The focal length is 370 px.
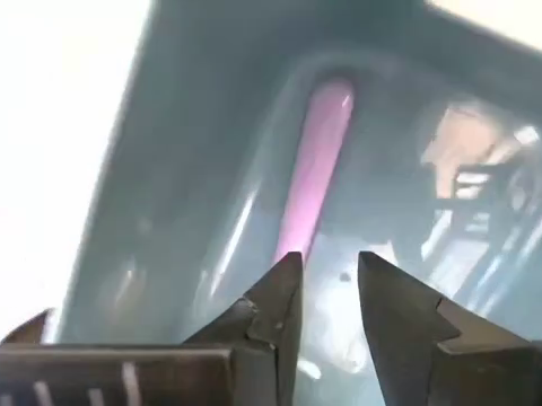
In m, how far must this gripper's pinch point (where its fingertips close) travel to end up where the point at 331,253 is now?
0.05

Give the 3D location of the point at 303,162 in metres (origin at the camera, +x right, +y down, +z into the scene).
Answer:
(0.013, -0.016, 0.149)

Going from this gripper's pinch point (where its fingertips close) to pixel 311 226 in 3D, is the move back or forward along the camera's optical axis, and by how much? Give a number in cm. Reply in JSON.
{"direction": "forward", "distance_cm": 4.4}

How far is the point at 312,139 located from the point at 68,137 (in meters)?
0.12

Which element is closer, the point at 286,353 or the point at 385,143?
the point at 286,353

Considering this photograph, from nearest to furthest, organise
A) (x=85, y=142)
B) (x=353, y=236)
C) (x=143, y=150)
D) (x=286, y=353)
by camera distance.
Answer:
(x=286, y=353)
(x=143, y=150)
(x=353, y=236)
(x=85, y=142)

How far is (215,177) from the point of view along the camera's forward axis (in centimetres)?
14.1

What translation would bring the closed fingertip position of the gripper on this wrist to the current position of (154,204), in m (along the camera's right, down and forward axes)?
(-0.055, -0.019, 0.008)

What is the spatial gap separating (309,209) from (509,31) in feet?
0.32

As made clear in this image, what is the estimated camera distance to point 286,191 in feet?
0.51

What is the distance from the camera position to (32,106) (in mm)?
191

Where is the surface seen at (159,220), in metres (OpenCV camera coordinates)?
(-0.036, 0.006, 0.123)

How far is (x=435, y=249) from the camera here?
0.14 m

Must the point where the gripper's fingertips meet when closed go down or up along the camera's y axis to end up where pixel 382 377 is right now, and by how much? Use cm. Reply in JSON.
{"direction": "down", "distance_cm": 2.0}

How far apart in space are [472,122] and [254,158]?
0.281 ft

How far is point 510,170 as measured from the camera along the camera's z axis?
0.13 m

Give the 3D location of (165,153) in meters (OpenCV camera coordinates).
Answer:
(-0.030, -0.014, 0.109)

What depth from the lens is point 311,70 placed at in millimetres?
142

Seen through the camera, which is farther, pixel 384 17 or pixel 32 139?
pixel 32 139

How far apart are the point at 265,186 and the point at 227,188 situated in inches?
0.63

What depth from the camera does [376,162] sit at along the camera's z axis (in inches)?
5.65

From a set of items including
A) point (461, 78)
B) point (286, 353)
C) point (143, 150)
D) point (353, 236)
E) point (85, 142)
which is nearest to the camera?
point (286, 353)

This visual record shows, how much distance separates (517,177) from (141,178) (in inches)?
5.16

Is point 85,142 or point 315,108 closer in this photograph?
point 315,108

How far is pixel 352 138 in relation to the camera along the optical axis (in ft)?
0.47

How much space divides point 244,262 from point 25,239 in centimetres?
12.9

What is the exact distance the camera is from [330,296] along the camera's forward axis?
15.9 cm
